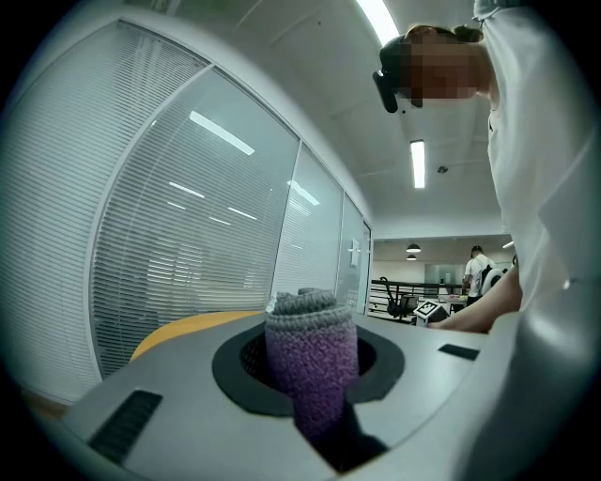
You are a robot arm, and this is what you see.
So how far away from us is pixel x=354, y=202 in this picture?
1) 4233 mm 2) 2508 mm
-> 2
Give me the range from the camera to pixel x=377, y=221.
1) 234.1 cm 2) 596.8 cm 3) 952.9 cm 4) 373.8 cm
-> 4
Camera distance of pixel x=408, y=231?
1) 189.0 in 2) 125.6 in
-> 2
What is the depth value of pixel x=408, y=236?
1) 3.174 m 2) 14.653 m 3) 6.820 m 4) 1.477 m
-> 1
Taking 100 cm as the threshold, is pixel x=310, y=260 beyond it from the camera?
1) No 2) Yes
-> 2
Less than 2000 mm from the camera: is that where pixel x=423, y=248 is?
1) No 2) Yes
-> 1
